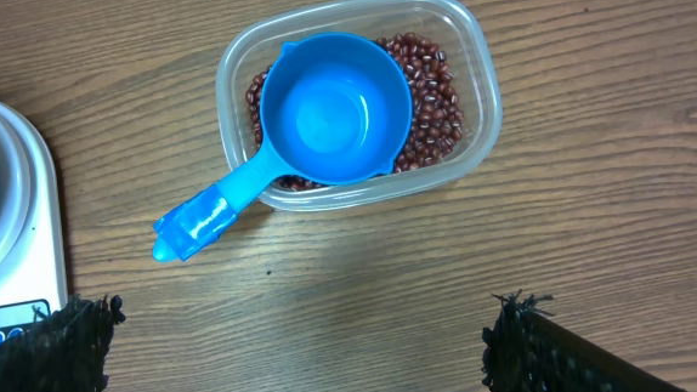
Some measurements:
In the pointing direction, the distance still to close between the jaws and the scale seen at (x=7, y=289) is 146 millimetres.
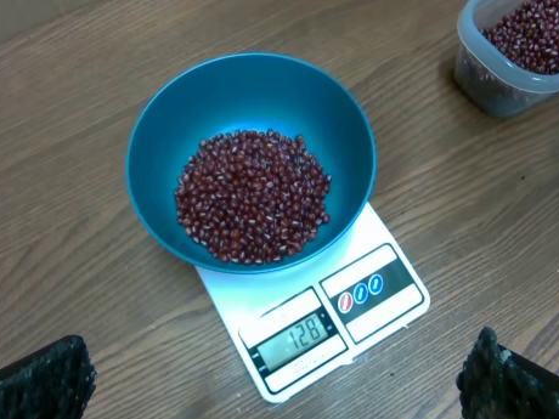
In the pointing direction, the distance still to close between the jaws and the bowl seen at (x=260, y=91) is 262 millimetres.
